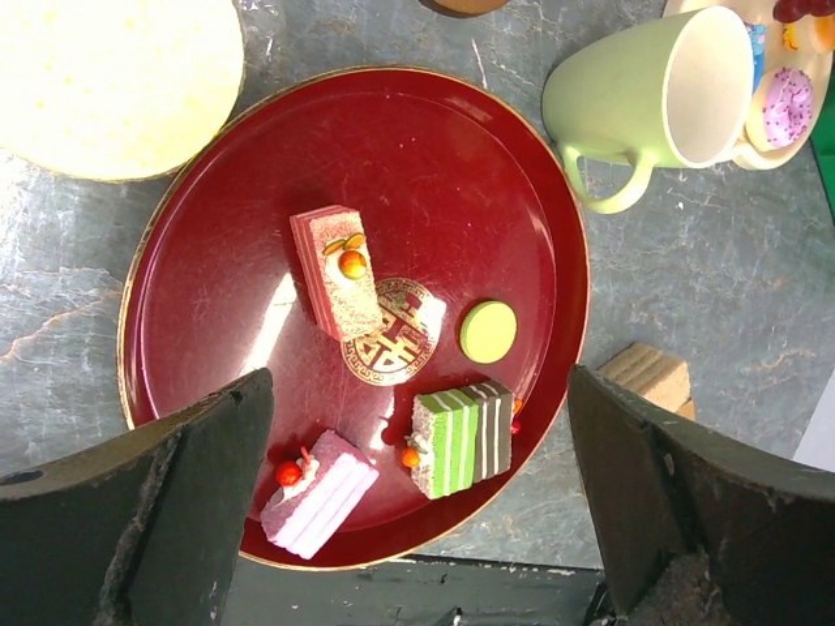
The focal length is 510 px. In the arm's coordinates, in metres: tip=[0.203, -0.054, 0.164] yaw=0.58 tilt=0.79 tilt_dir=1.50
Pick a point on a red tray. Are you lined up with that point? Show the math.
Red tray: at (222, 261)
Going straight down, the gripper lands at: (272, 288)
Offset right in the image ≈ -0.025 m
Offset up in the image ≈ 0.017 m
Image right, in the arm's axes = (cos(yaw), sin(yaw)) = (cos(0.58), sin(0.58)) = (0.836, 0.548)
Image up, in the arm's axes = (-sin(yaw), cos(yaw)) = (-0.548, 0.836)
Move = offset right * image right + offset up * image up = -0.025 * (0.836, 0.548) + 0.017 * (-0.548, 0.836) = (-0.030, 0.001) m
New position = tip + move = (0.203, -0.054) + (-0.030, 0.001) = (0.173, -0.053) m
Distance to move = sqrt((-0.030)^2 + 0.001^2) = 0.030 m
Lined up (within 0.02 m)? 0.030 >= 0.02, so no
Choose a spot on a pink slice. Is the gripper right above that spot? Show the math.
Pink slice: at (320, 493)
Going straight down, the gripper lands at: (272, 288)
Offset right in the image ≈ 0.011 m
Offset up in the image ≈ -0.117 m
Image right, in the arm's axes = (cos(yaw), sin(yaw)) = (cos(0.58), sin(0.58)) = (0.836, 0.548)
Image up, in the arm's axes = (-sin(yaw), cos(yaw)) = (-0.548, 0.836)
Move = offset right * image right + offset up * image up = 0.011 * (0.836, 0.548) + (-0.117) * (-0.548, 0.836) = (0.073, -0.092) m
New position = tip + move = (0.203, -0.054) + (0.073, -0.092) = (0.276, -0.146) m
Distance to move = sqrt(0.073^2 + (-0.092)^2) = 0.117 m
Lined up (within 0.02 m)? 0.117 >= 0.02, so no
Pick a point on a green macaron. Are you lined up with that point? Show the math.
Green macaron: at (488, 331)
Going straight down, the gripper lands at: (272, 288)
Offset right in the image ≈ 0.143 m
Offset up in the image ≈ -0.046 m
Image right, in the arm's axes = (cos(yaw), sin(yaw)) = (cos(0.58), sin(0.58)) = (0.836, 0.548)
Image up, in the arm's axes = (-sin(yaw), cos(yaw)) = (-0.548, 0.836)
Move = offset right * image right + offset up * image up = 0.143 * (0.836, 0.548) + (-0.046) * (-0.548, 0.836) = (0.145, 0.040) m
New position = tip + move = (0.203, -0.054) + (0.145, 0.040) = (0.348, -0.014) m
Distance to move = sqrt(0.145^2 + 0.040^2) = 0.150 m
Lined up (within 0.02 m)? 0.150 >= 0.02, so no
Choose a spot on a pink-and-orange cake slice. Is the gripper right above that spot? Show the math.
Pink-and-orange cake slice: at (335, 271)
Going straight down, the gripper lands at: (272, 288)
Offset right in the image ≈ 0.021 m
Offset up in the image ≈ 0.012 m
Image right, in the arm's axes = (cos(yaw), sin(yaw)) = (cos(0.58), sin(0.58)) = (0.836, 0.548)
Image up, in the arm's axes = (-sin(yaw), cos(yaw)) = (-0.548, 0.836)
Move = offset right * image right + offset up * image up = 0.021 * (0.836, 0.548) + 0.012 * (-0.548, 0.836) = (0.011, 0.022) m
New position = tip + move = (0.203, -0.054) + (0.011, 0.022) = (0.214, -0.032) m
Distance to move = sqrt(0.011^2 + 0.022^2) = 0.025 m
Lined up (within 0.02 m)? 0.025 >= 0.02, so no
